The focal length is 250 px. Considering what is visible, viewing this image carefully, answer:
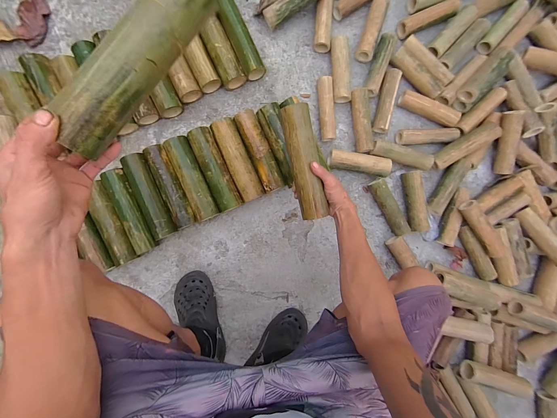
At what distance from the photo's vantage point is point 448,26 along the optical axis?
76.5cm

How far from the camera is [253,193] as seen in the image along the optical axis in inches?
27.29

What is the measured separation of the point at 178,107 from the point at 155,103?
0.191 feet

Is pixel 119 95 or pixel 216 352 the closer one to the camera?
pixel 119 95

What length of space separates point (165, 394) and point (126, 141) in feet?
2.15

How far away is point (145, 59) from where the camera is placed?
0.27m

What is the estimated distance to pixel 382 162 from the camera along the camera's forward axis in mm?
726

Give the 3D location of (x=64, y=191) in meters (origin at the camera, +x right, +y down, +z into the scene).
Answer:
(-0.244, -0.020, 0.284)

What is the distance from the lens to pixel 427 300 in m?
0.45

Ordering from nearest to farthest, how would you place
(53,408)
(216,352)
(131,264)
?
(53,408), (216,352), (131,264)

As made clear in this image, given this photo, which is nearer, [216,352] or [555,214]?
[216,352]

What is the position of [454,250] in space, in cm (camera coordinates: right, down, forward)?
(55.0, 12.8, 77.6)

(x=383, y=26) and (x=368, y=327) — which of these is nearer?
(x=368, y=327)

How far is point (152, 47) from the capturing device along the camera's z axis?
0.27 metres

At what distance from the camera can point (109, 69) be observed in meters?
0.25

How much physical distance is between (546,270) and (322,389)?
83.4 centimetres

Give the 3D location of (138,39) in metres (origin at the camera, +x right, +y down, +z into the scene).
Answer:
(-0.147, -0.178, 0.262)

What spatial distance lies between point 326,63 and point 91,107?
0.71 m

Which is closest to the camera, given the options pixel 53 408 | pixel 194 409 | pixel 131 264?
pixel 53 408

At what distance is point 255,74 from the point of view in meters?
0.71

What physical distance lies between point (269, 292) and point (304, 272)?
0.405ft

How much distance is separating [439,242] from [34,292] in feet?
2.94

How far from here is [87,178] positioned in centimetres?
30.5
